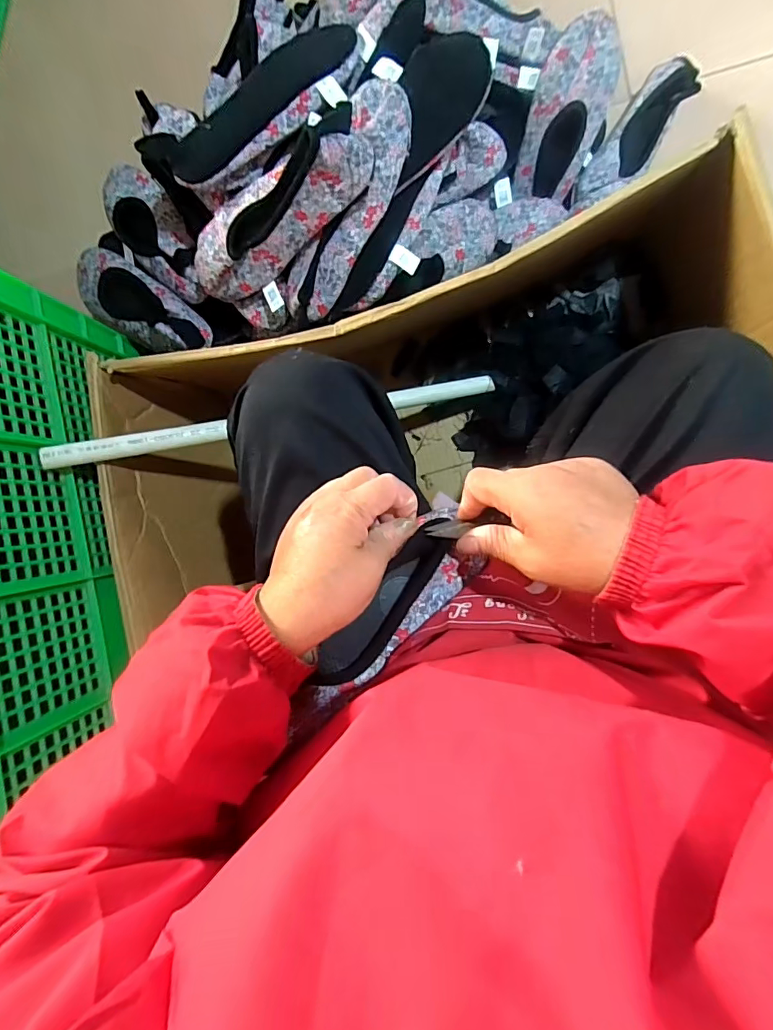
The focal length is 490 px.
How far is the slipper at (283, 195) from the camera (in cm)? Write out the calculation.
Opposite edges: (204, 290), (363, 137)
True span parallel to the image plane ≈ 25.3 cm
Span in pixels = √((363 - 204)² + (290 - 137)²) = 221 px
Distance from the camera = focal length · true span / span in pixels = 490 · 25.3 / 221 = 56.1 cm
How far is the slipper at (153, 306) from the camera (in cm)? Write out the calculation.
Opposite edges: (83, 254), (210, 347)
True span parallel to the image plane ≈ 22.2 cm
Span in pixels = √((210 - 83)² + (347 - 254)²) = 157 px
Distance from the camera = focal length · true span / span in pixels = 490 · 22.2 / 157 = 69.3 cm
